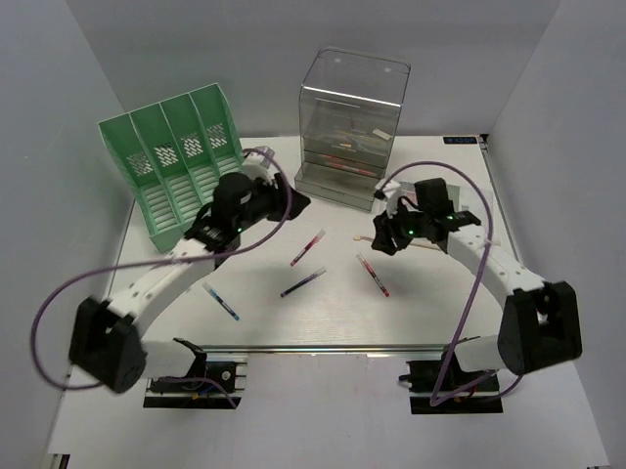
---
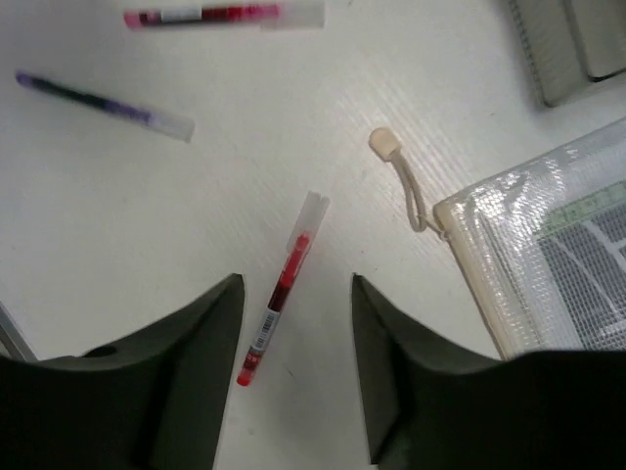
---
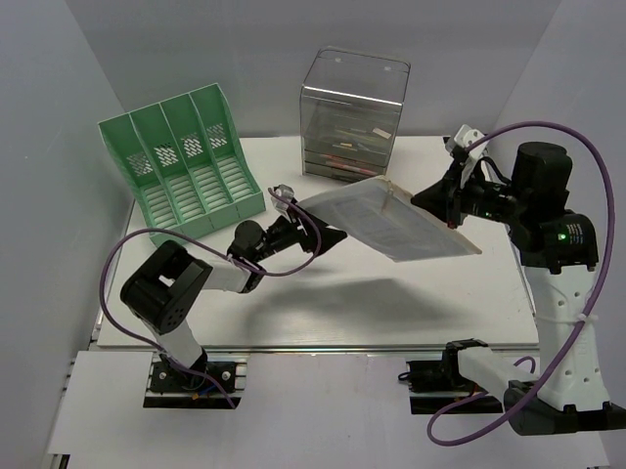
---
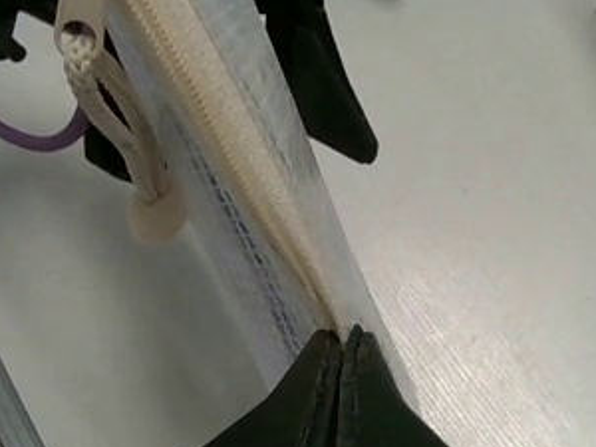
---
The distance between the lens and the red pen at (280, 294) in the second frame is 26 centimetres.
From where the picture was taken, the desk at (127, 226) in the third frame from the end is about 28 centimetres away.
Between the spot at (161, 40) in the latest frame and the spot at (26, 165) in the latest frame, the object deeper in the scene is the spot at (26, 165) in the latest frame.
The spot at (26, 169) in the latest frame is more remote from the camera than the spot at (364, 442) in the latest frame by 52 centimetres.
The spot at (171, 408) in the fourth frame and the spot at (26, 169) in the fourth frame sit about 22 centimetres from each other.
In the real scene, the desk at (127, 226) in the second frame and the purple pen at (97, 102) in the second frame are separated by 9 centimetres, point to point.
